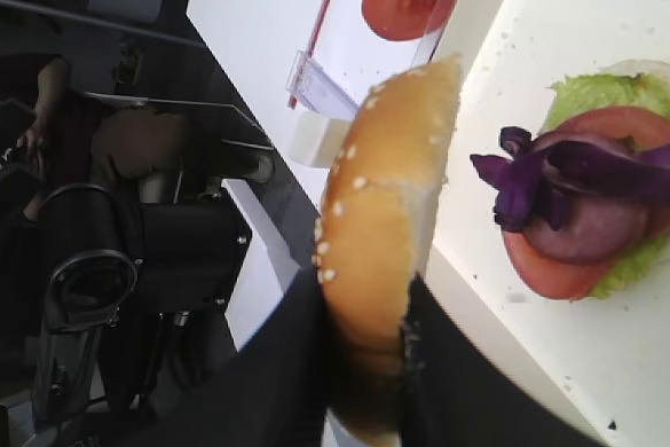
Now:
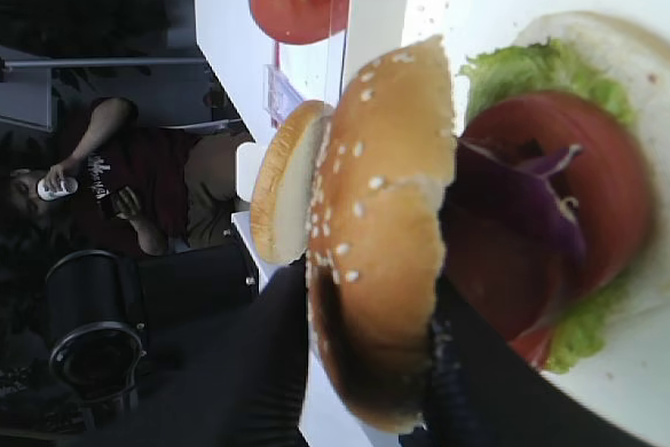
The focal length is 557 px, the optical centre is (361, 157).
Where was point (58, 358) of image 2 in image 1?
[60, 278]
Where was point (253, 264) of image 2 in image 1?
[246, 226]
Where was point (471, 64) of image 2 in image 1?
[564, 82]
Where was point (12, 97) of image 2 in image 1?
out of view
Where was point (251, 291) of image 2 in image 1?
[239, 250]
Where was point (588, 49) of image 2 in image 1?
[669, 86]
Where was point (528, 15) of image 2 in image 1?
[608, 57]
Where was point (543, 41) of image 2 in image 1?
[632, 75]
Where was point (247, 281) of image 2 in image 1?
[240, 240]
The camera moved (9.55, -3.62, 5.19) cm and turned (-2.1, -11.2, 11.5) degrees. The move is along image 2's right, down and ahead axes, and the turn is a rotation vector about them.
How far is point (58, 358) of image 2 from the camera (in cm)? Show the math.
In image 1: (60, 278)
Lens distortion: small
Without the rotation = (60, 278) rotated by (2.1, 11.2, -11.5) degrees = (215, 291)
Shift in x = 215 - 58 = 157 px
Pixels from centre = 215 - 361 = -146 px
Depth = (focal length · move right - pixels from centre · move ahead) / shift = (557 · 9.55 - (-146) · 5.19) / 157 = (5319.35 - (-757.74)) / 157 = 6077.09 / 157 = 38.7 cm
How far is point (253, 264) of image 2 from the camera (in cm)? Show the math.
In image 1: (246, 226)
Lens distortion: small
Without the rotation = (246, 226) rotated by (2.1, 11.2, -11.5) degrees = (370, 215)
Shift in x = 370 - 253 = 117 px
Pixels from centre = 370 - 361 = 9 px
Depth = (focal length · move right - pixels from centre · move ahead) / shift = (557 · 9.55 - 9 · 5.19) / 117 = (5319.35 - 46.71) / 117 = 5272.64 / 117 = 45.1 cm
